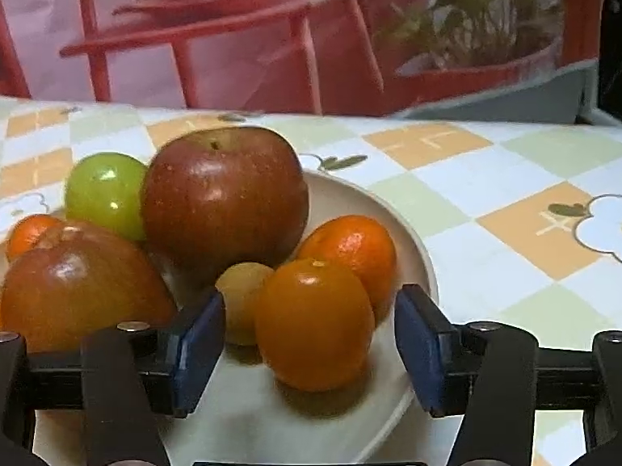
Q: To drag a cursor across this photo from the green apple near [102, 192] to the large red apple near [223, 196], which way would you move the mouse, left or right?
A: right
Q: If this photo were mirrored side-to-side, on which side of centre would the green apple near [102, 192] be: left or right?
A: right
